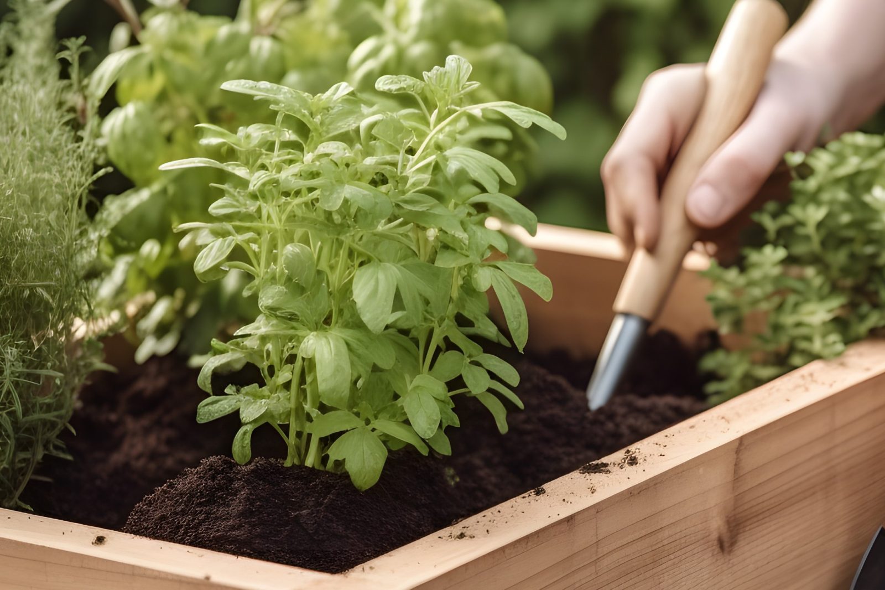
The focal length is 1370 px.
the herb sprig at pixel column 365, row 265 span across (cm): 23.2
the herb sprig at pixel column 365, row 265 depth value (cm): 84.0
